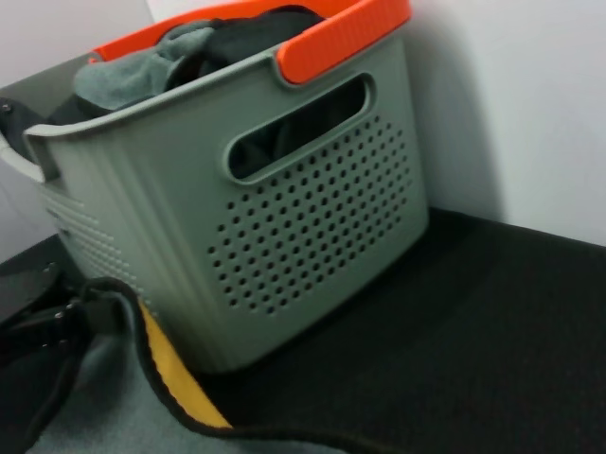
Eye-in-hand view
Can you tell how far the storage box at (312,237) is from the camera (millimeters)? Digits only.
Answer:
395
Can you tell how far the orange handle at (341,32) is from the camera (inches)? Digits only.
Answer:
13.8
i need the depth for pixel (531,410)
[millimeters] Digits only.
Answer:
311
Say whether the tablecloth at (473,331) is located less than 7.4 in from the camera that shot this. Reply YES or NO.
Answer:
NO
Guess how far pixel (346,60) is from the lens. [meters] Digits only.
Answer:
0.362
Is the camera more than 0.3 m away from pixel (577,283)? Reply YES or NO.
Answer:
YES
